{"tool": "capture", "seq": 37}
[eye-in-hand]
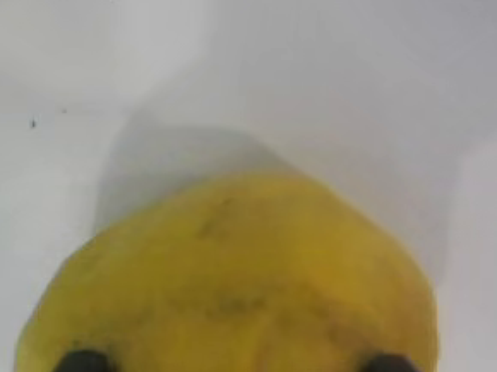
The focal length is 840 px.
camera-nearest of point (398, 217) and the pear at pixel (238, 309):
pear at pixel (238, 309)
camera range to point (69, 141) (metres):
0.175
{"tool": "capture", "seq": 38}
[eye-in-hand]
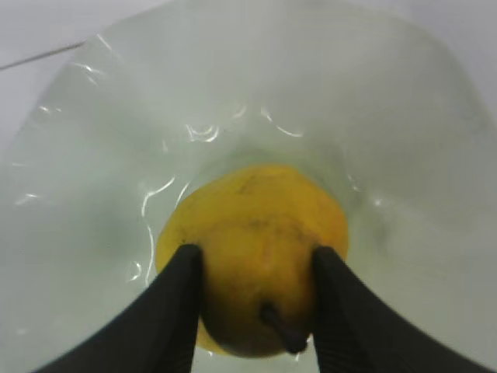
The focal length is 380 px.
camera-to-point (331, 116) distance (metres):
0.189
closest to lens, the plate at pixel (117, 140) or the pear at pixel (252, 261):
pear
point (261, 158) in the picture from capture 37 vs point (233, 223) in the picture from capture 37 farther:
point (261, 158) in the picture from capture 37
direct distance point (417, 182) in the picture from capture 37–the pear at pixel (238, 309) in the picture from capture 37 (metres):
0.071
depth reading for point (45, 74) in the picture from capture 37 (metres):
0.173
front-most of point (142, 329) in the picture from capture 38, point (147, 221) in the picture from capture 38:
point (142, 329) in the picture from capture 38
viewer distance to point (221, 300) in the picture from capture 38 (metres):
0.099
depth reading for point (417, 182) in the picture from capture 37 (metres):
0.170
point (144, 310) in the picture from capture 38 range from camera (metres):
0.082
